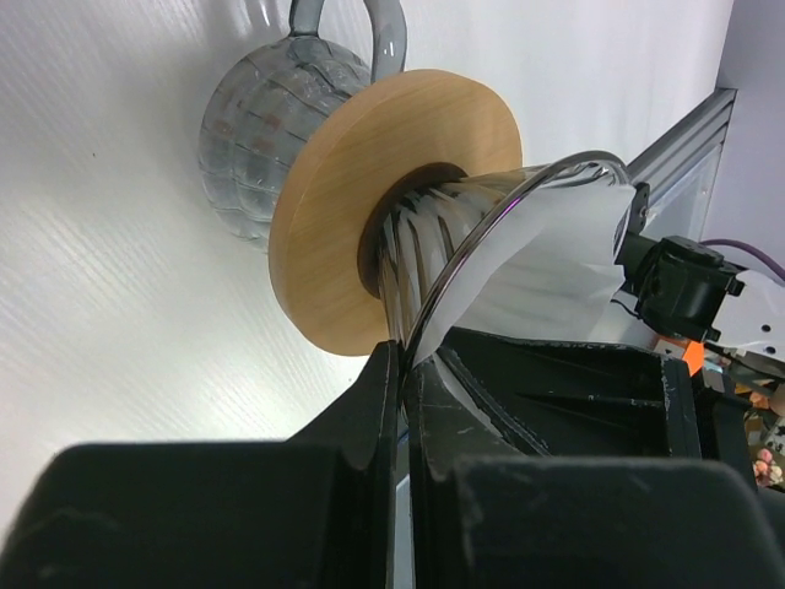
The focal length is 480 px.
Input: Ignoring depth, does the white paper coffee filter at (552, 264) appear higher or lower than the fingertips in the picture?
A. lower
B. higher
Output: B.
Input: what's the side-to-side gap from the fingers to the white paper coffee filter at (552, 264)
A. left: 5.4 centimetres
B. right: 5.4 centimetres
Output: B.
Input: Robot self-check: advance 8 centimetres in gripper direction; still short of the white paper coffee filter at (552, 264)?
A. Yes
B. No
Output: B.
